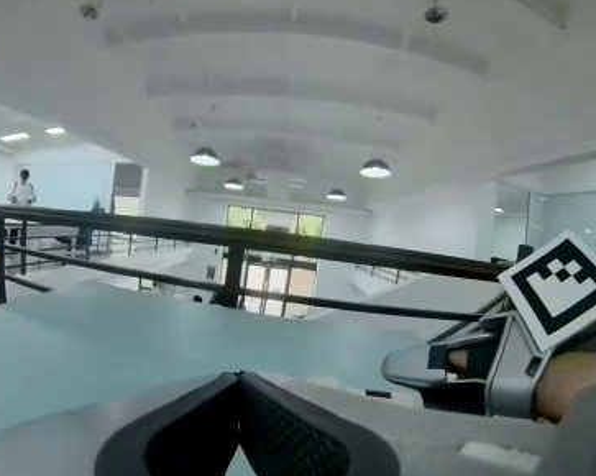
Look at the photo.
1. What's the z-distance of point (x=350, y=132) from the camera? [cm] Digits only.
543.6
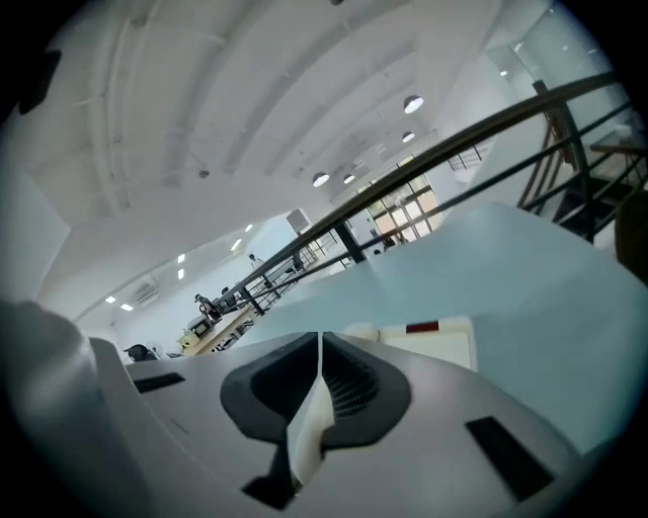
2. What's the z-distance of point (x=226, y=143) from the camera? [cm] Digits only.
261.5
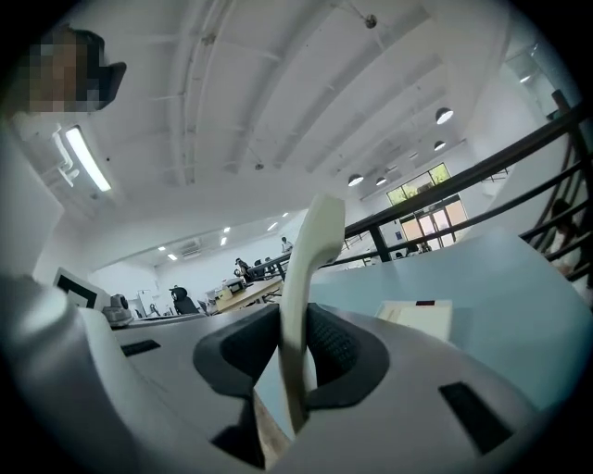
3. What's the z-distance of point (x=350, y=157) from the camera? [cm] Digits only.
494.4
